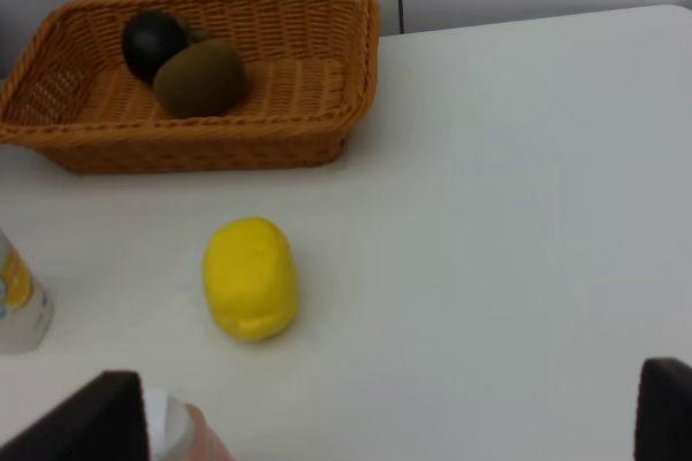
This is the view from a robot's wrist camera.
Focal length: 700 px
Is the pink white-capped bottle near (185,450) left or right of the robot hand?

left

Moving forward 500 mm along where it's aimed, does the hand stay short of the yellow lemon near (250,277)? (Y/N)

N

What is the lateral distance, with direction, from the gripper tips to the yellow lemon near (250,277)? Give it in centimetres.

6.5 left

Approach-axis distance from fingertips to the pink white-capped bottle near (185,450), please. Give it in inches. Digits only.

5.5

